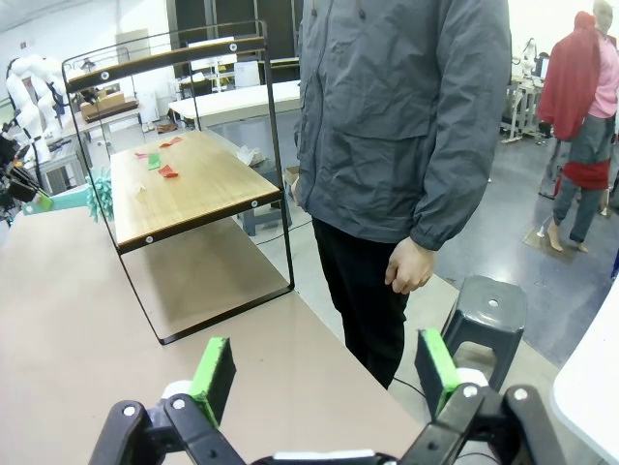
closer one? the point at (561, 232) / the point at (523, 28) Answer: The point at (561, 232) is in front.
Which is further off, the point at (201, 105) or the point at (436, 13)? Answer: I think the point at (201, 105).
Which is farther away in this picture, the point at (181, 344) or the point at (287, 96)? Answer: The point at (287, 96) is the more distant one.
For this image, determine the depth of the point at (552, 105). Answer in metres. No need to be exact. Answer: 1.5 metres from the camera.
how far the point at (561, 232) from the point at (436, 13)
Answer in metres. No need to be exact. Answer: 2.3 metres or so.
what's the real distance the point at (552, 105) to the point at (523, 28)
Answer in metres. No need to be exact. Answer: Best guess: 3.3 metres.
